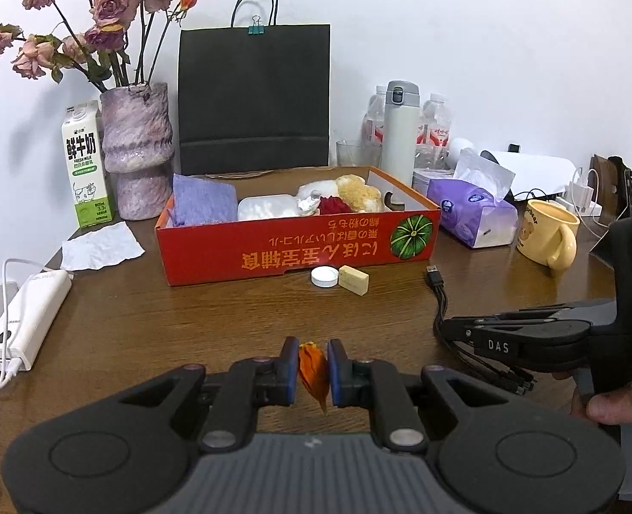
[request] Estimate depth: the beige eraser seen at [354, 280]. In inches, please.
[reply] roughly 12.7 inches
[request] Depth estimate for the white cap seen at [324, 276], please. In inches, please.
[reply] roughly 13.3 inches
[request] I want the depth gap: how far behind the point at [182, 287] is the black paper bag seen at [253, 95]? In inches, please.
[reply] roughly 5.4 inches
